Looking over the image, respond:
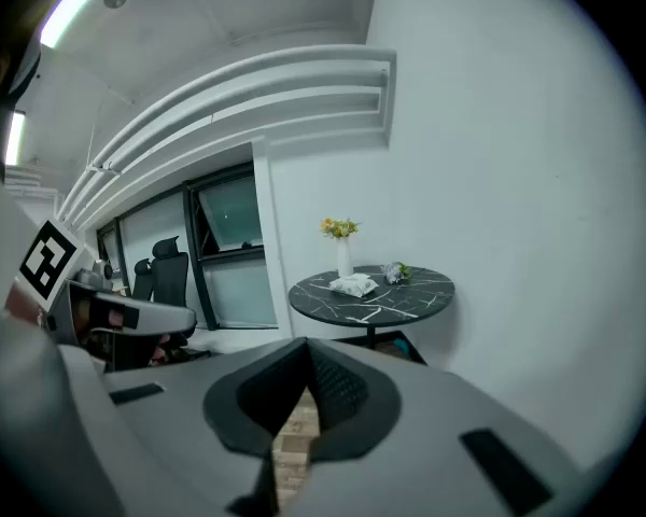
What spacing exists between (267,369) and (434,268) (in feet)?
3.324

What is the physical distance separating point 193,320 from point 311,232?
1.100 meters

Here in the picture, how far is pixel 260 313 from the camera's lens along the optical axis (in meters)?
1.632

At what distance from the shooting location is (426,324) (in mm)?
920

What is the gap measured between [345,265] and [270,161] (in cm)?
97.6

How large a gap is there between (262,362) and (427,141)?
1.065 m

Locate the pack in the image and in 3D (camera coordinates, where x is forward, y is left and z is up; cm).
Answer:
(352, 285), at (66.0, -12.2, -11.3)

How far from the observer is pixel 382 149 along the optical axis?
1.127m

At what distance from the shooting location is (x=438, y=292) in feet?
1.844

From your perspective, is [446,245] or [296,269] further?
[296,269]

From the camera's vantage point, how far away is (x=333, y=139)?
1.113 m

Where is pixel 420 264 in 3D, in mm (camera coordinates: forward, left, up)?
(979, -634, -36)

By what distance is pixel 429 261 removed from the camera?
0.878 metres

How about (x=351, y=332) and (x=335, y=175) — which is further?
(x=351, y=332)

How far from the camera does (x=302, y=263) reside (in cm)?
123.4

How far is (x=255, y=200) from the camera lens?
4.960 feet

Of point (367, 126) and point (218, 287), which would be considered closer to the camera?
point (367, 126)

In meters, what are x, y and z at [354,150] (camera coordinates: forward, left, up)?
(1.128, -0.255, 0.839)
